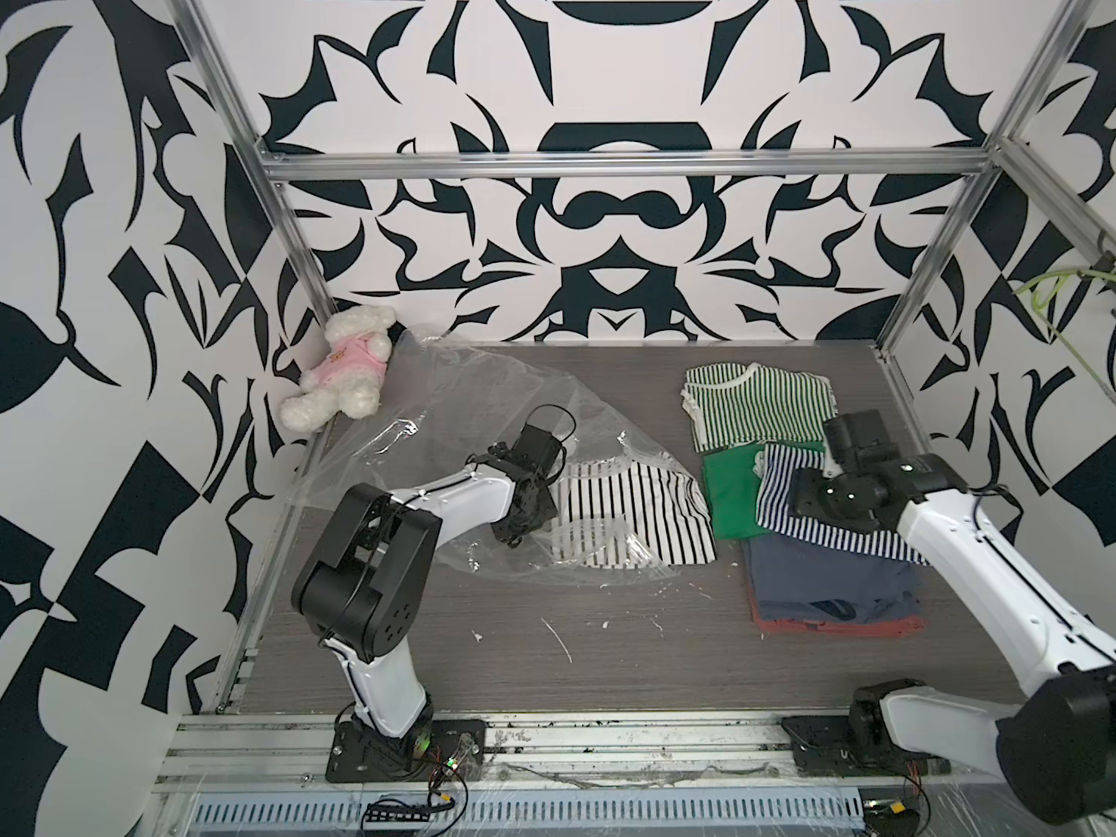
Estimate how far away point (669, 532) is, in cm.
94.8
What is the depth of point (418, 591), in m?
0.505
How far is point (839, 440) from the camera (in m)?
0.665
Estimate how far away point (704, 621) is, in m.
0.866
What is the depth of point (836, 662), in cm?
82.5
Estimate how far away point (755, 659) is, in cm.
83.9
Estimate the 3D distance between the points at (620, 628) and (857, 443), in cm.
44.3
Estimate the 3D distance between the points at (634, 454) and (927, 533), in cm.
46.2
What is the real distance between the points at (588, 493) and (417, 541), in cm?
52.7
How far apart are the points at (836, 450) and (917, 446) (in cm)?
54.3
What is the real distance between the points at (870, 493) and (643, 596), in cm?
42.2
